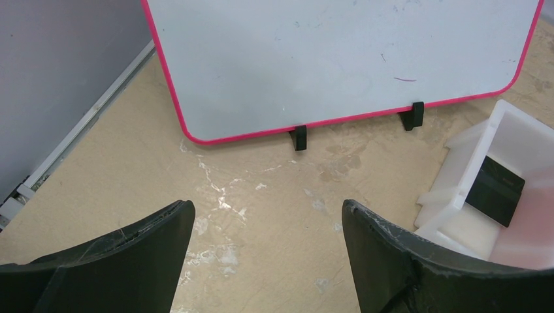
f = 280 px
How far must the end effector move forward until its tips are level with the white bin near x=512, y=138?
15.5 centimetres
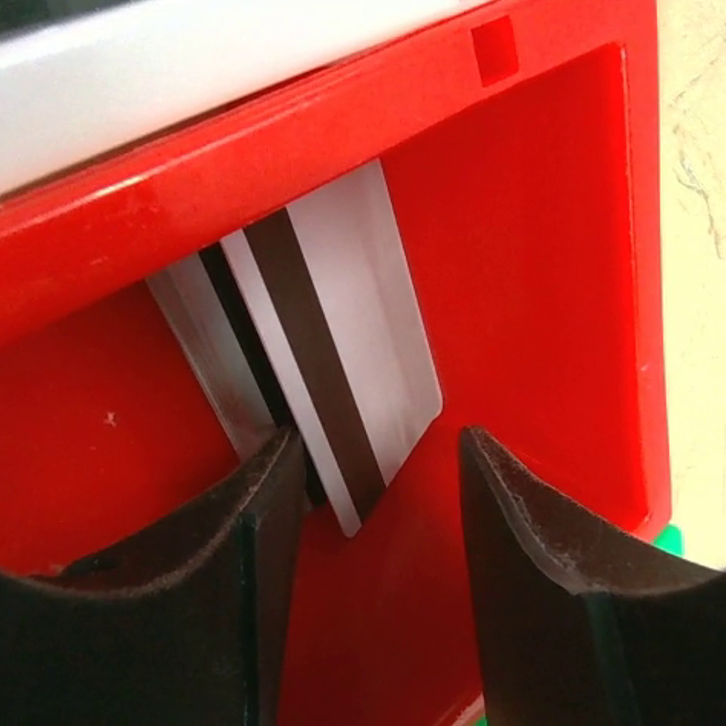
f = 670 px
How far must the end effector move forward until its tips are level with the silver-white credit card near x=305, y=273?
2.5 centimetres
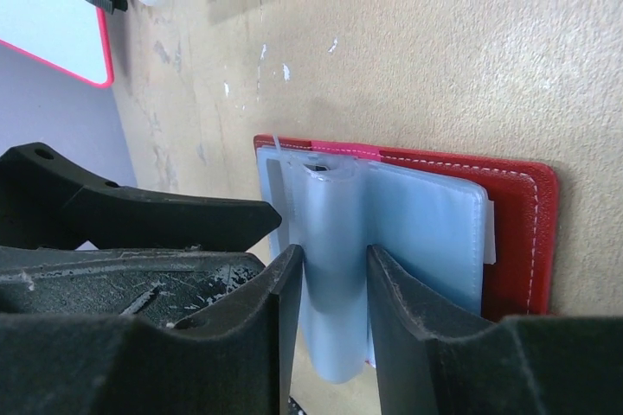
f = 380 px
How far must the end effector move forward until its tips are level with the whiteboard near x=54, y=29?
29.5 centimetres
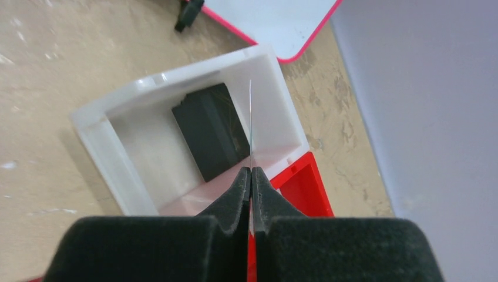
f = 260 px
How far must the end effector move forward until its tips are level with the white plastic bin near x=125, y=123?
8.2 centimetres
